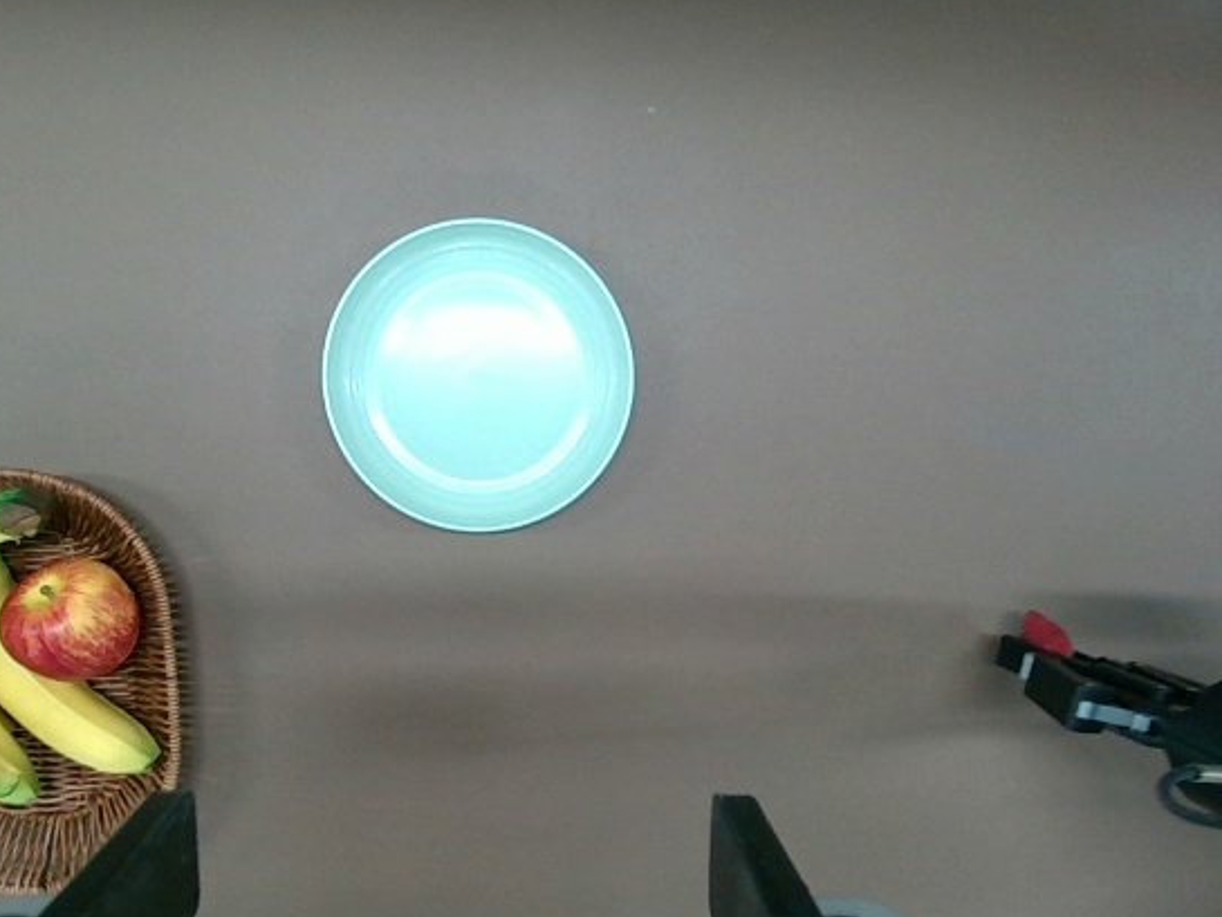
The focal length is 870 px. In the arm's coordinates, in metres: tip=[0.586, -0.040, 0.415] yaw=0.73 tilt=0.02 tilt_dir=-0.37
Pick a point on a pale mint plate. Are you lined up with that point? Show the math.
Pale mint plate: at (476, 341)
Going straight down, the gripper lands at: (490, 514)
Offset right in the image ≈ -0.006 m
Offset up in the image ≈ 0.112 m
Image right, in the arm's axes = (cos(yaw), sin(yaw)) = (cos(0.73), sin(0.73)) = (0.745, 0.667)
Image up, in the arm's axes = (-sin(yaw), cos(yaw)) = (-0.667, 0.745)
Move = offset right × image right + offset up × image up = -0.006 × (0.745, 0.667) + 0.112 × (-0.667, 0.745) = (-0.079, 0.079) m
Goal = tip + move = (0.586, -0.040) + (-0.079, 0.079) = (0.507, 0.039) m
Distance to move = √((-0.079)² + 0.079²) = 0.112 m
Lined up (within 0.02 m)? 0.112 ≥ 0.02, so no
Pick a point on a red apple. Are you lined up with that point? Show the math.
Red apple: at (68, 622)
Going straight down, the gripper lands at: (490, 514)
Offset right in the image ≈ -0.252 m
Offset up in the image ≈ -0.051 m
Image right, in the arm's axes = (cos(yaw), sin(yaw)) = (cos(0.73), sin(0.73)) = (0.745, 0.667)
Image up, in the arm's axes = (-sin(yaw), cos(yaw)) = (-0.667, 0.745)
Move = offset right × image right + offset up × image up = -0.252 × (0.745, 0.667) + (-0.051) × (-0.667, 0.745) = (-0.154, -0.206) m
Goal = tip + move = (0.586, -0.040) + (-0.154, -0.206) = (0.432, -0.246) m
Distance to move = √((-0.154)² + (-0.206)²) = 0.257 m
Lined up (within 0.02 m)? 0.257 ≥ 0.02, so no
